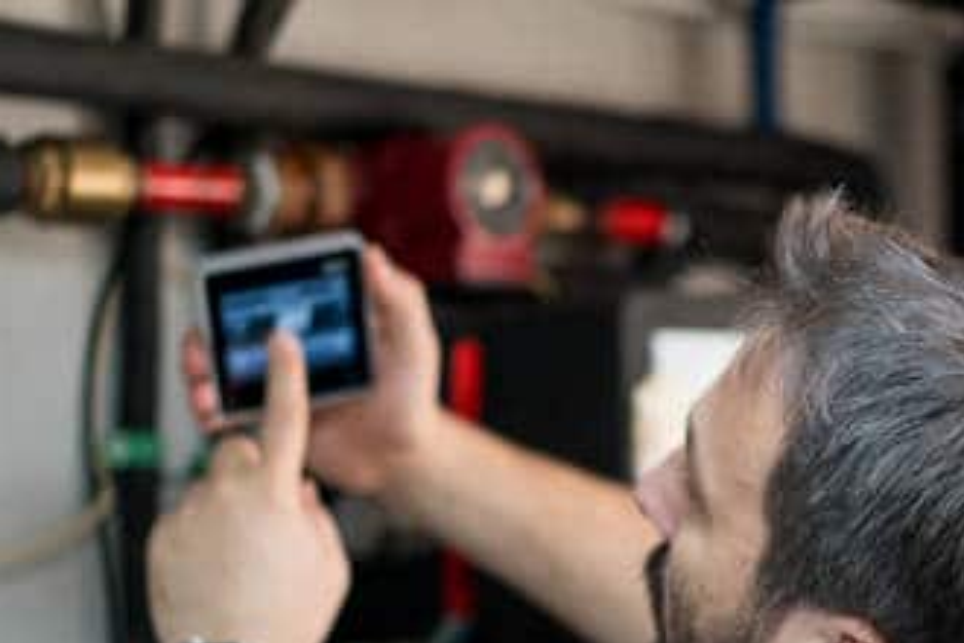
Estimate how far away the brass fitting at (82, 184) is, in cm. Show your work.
Endpoints: (25, 179), (140, 179)
Physical span ≈ 7.1 cm
Span in pixels = 140 - 25 = 115 px
Focal length ≈ 2120 px
Distance = focal length × physical span / span in pixels = 2120 × 7.1 / 115 = 130.9 cm
